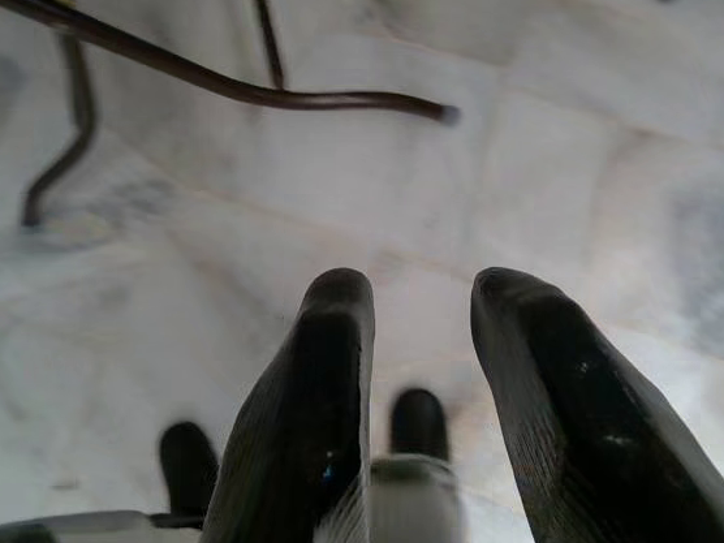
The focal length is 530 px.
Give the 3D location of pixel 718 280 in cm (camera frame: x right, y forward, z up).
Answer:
(42.5, 62.2, -1.1)

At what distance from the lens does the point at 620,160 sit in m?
0.660

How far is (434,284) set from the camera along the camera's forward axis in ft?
2.173

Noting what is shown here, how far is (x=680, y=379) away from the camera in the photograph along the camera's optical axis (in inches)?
24.17

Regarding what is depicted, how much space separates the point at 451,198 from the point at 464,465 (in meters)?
0.325

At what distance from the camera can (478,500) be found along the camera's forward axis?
2.000 ft

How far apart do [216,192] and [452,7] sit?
1.449 ft

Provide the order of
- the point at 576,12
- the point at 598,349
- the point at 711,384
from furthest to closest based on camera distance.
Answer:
the point at 576,12
the point at 711,384
the point at 598,349

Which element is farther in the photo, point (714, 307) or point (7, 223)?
point (7, 223)

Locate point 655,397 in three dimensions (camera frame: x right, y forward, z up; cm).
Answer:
(3.7, 6.6, -1.6)

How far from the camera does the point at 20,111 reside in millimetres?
845

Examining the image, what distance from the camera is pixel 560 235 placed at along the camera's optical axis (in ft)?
2.141

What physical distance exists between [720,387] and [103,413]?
2.500 ft

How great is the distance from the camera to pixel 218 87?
0.535 meters

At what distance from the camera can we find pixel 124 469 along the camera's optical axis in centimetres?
68.2

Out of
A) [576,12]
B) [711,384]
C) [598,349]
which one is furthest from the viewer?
[576,12]

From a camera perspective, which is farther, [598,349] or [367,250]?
[367,250]

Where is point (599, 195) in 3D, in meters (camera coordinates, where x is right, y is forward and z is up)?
(0.299, 0.655, 0.095)

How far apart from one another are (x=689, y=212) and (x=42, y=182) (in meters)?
0.829

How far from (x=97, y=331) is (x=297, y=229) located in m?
0.314

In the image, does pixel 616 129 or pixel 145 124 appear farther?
pixel 145 124

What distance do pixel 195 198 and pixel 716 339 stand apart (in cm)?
69.0

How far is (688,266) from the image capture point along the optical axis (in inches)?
24.76
